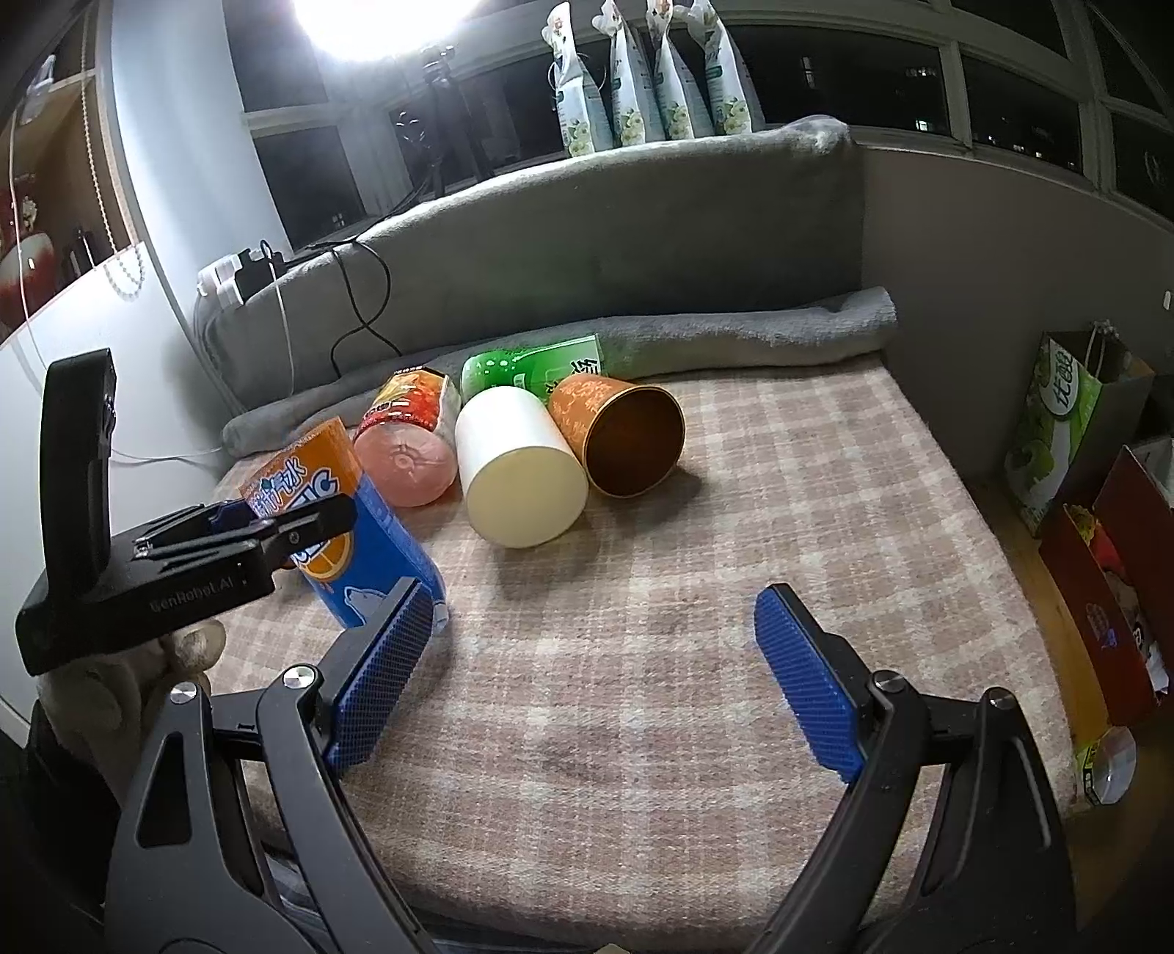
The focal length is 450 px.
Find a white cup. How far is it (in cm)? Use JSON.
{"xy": [523, 485], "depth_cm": 24.9}
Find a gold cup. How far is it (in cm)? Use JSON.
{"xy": [625, 432], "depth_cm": 30.3}
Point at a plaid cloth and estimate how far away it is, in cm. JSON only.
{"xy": [593, 763], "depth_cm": 16.6}
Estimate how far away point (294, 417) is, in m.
0.479
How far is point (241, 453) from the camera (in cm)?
51.0
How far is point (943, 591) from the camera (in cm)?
17.1
